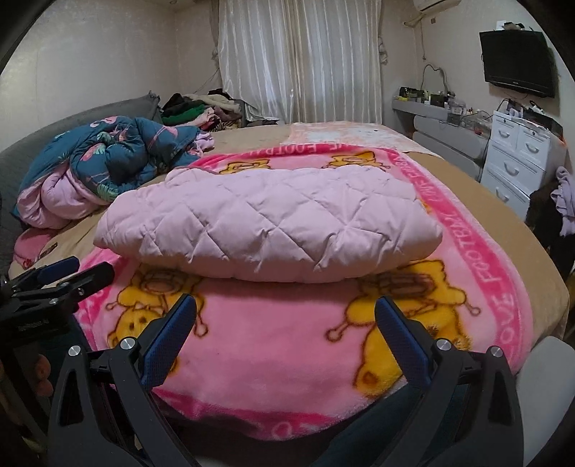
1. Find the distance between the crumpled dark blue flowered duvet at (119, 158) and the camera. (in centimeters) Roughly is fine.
74 cm
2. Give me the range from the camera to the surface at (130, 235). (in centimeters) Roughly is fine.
29 cm
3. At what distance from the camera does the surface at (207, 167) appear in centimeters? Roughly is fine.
84 cm
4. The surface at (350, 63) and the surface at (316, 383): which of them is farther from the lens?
the surface at (350, 63)
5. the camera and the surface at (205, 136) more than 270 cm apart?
no
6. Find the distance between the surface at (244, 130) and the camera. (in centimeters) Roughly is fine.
167 cm
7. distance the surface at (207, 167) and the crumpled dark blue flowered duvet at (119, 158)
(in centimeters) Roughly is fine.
45 cm
